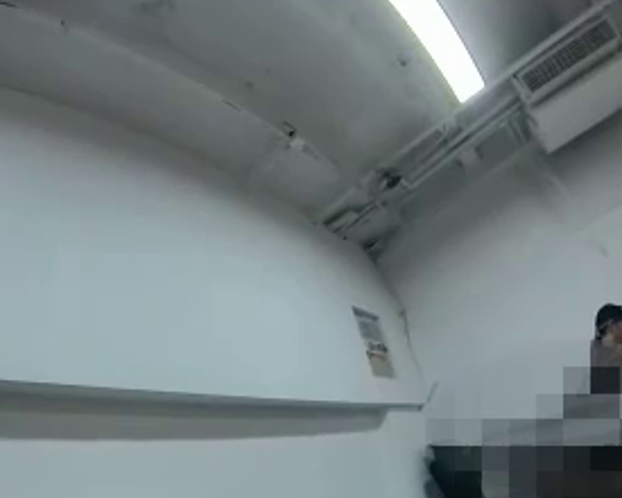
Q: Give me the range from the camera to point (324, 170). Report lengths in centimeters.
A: Approximately 272.2 centimeters
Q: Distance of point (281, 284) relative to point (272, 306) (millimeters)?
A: Approximately 231 millimeters
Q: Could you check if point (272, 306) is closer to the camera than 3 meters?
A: Yep
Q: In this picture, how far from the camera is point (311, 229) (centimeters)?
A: Approximately 287.4 centimeters
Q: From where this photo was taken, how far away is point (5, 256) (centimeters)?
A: Approximately 87.8 centimeters
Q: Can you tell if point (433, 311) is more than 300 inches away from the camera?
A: Nope
